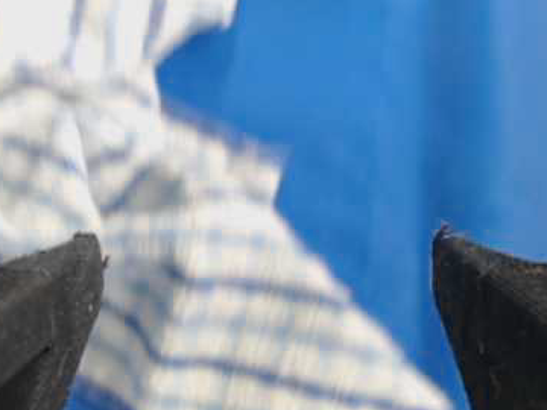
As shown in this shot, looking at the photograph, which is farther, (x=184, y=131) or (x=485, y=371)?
(x=184, y=131)

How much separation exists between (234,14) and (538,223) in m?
0.13

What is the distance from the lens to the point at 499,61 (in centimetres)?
36.3

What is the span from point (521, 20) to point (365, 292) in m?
0.13

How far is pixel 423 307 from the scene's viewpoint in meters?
0.32

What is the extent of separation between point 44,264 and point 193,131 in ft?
0.63

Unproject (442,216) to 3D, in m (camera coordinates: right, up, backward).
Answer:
(0.058, -0.004, -0.333)

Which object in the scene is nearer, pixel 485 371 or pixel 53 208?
pixel 485 371

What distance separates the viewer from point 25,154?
1.001 ft

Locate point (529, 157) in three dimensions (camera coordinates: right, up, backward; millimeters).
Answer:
(92, 17, -350)

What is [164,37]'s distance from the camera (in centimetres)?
33.8

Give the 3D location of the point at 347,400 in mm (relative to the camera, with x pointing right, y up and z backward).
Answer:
(23, -60, -298)

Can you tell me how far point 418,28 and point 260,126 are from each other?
7.5 cm

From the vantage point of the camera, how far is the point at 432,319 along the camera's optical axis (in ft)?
1.04

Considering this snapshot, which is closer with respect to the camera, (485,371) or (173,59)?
(485,371)

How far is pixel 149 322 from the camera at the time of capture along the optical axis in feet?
0.98

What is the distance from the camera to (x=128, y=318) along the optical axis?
0.988ft

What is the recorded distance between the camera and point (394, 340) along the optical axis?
0.31 m

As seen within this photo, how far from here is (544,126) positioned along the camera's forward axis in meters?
0.36

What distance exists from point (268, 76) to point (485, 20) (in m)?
0.09

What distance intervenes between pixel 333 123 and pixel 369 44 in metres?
0.04
